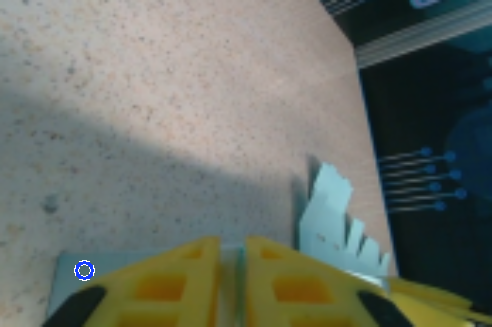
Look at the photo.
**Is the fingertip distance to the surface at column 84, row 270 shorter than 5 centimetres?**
no

